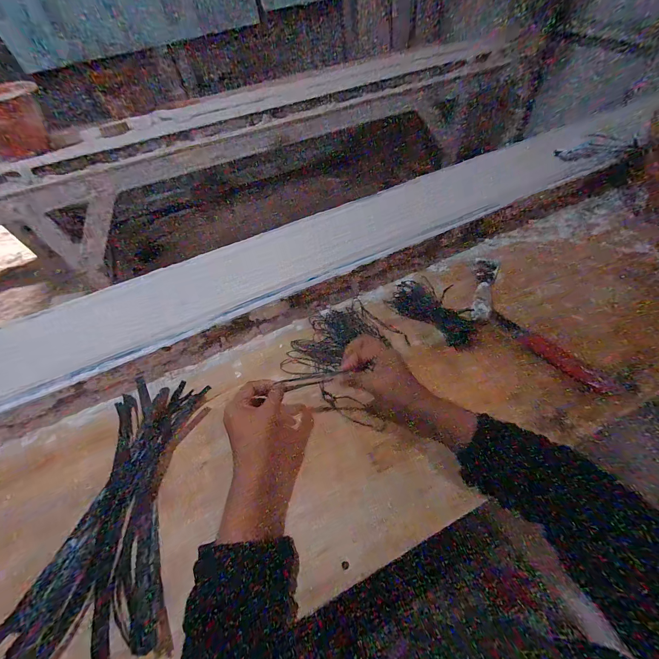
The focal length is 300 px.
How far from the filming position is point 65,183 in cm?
101.7

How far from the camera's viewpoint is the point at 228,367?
0.48m

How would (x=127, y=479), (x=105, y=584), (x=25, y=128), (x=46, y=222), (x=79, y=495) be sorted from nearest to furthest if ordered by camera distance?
1. (x=105, y=584)
2. (x=127, y=479)
3. (x=79, y=495)
4. (x=25, y=128)
5. (x=46, y=222)

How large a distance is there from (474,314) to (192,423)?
0.47 metres

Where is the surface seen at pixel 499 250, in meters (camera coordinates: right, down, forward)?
(0.333, -0.155, 0.584)

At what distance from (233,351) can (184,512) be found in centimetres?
23.3

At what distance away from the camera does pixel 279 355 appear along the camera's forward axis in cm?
49.8

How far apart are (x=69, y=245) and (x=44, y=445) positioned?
40.18 inches

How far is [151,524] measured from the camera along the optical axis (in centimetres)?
36.6

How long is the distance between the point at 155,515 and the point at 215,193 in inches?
39.16

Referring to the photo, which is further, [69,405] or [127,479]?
[69,405]

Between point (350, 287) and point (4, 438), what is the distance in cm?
58.6

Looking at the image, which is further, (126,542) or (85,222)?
(85,222)

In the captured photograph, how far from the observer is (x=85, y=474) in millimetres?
466

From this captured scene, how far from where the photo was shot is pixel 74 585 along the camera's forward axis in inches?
12.89

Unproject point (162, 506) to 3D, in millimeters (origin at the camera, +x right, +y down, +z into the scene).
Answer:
(-212, 225, 378)

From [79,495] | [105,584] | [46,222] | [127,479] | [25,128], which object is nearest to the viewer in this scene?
[105,584]

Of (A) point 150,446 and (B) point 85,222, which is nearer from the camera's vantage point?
(A) point 150,446

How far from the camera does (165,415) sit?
440mm

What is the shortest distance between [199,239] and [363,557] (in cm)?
109.6

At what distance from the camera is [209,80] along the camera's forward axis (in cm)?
103.1

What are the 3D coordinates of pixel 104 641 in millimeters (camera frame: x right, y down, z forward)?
(-230, 319, 306)

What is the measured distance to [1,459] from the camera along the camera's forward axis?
432 millimetres
